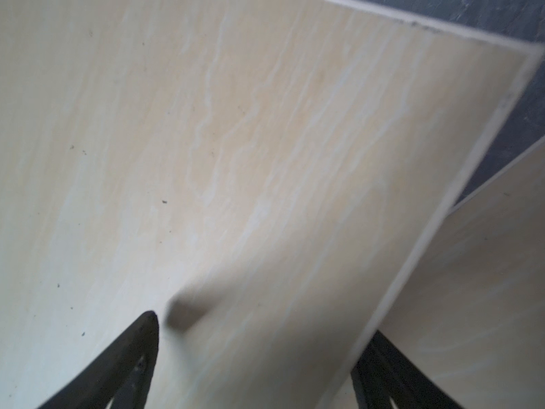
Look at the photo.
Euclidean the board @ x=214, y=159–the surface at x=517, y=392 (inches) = 6.9
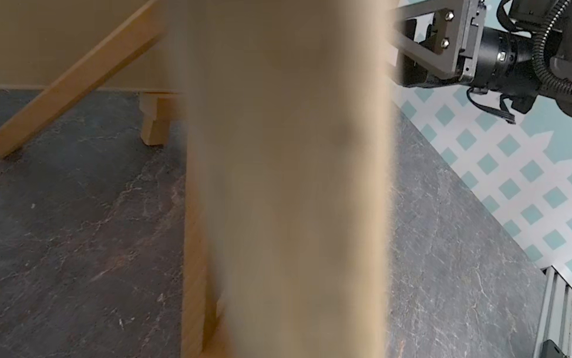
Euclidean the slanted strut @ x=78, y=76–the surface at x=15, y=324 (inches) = 5.4
